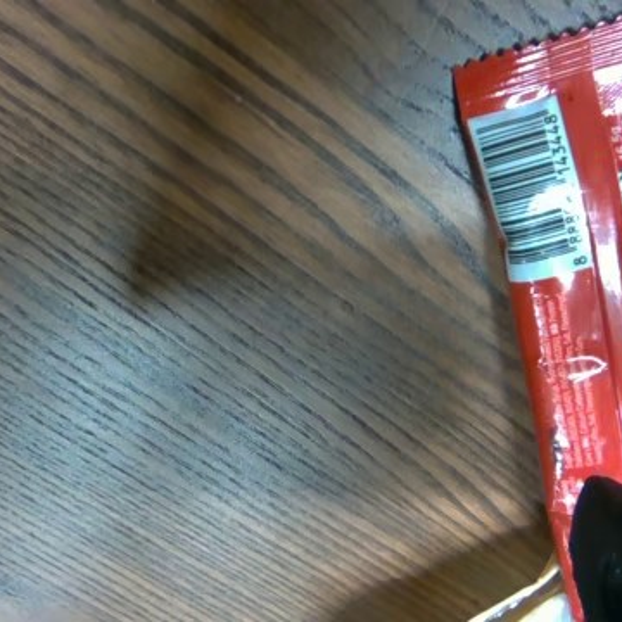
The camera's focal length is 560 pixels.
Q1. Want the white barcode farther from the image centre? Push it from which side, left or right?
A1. left

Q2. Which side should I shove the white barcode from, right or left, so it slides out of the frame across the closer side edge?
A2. left

